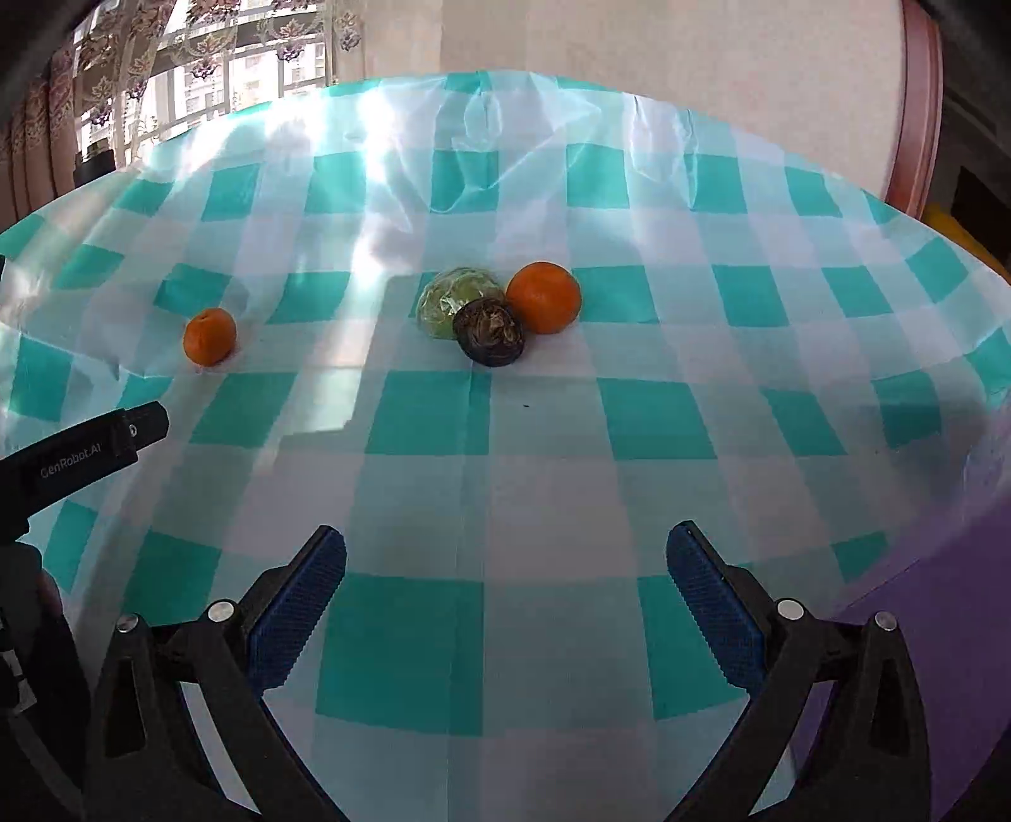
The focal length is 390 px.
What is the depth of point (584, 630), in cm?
11.9
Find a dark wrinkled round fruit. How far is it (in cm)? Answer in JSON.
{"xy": [486, 326], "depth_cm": 19.6}
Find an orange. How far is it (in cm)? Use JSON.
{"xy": [542, 292], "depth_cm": 21.3}
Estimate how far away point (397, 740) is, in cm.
8.9
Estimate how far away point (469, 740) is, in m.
0.091
